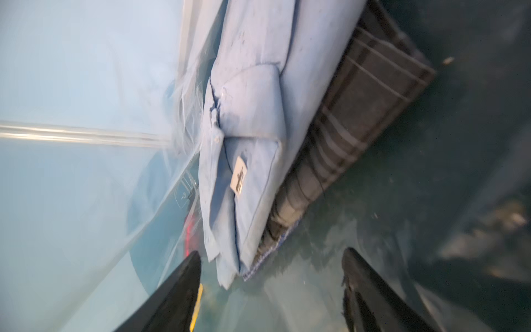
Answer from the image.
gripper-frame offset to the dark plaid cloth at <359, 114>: 3.9 cm to the right, 6.7 cm up and 2.5 cm forward
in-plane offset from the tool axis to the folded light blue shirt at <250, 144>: 1.5 cm to the left and 4.0 cm up
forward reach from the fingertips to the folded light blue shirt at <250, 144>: 6.1 cm
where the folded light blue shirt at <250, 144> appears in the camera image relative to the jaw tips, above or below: above
